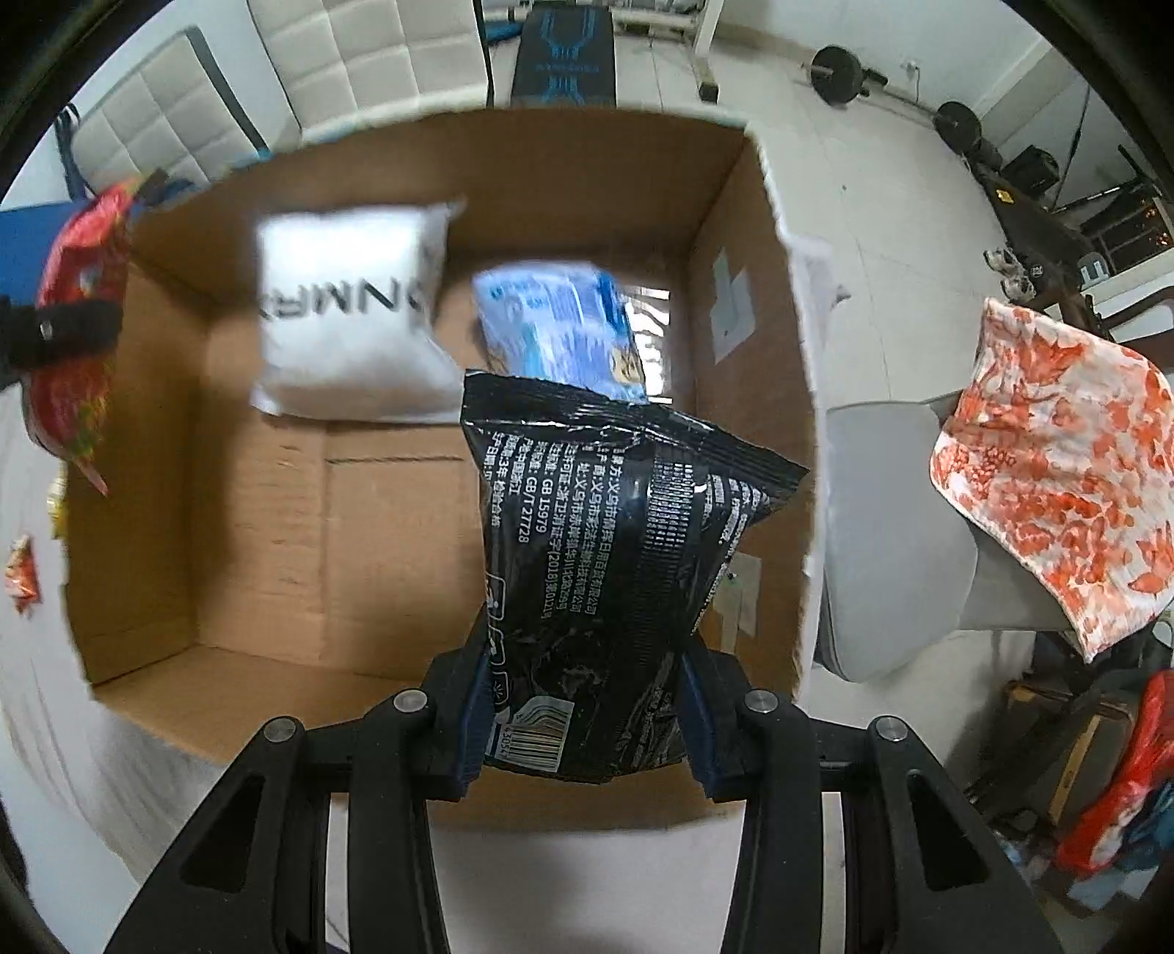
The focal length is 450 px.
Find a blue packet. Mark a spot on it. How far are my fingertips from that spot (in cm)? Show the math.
Where the fingertips would meet: pixel (586, 621), depth: about 12.9 cm
Blue packet: pixel (558, 331), depth: about 18.3 cm
Ahead = object depth - fingertip depth = 18.3 - 12.9 = 5.4 cm
Right of the fingertips: about -1.1 cm
Down from the fingertips: about -10.7 cm
Straight-line distance = sqrt(ahead^2 + right^2 + down^2) = sqrt(5.4^2 + (-1.1)^2 + (-10.7)^2) = 12.0 cm
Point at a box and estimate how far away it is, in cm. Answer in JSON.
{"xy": [764, 382], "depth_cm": 14.9}
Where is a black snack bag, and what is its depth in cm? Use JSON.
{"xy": [610, 573], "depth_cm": 8.7}
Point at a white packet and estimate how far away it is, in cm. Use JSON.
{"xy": [353, 323], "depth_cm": 16.6}
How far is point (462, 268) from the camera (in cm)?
22.7
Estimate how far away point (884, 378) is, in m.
1.019
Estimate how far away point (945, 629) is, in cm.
54.4
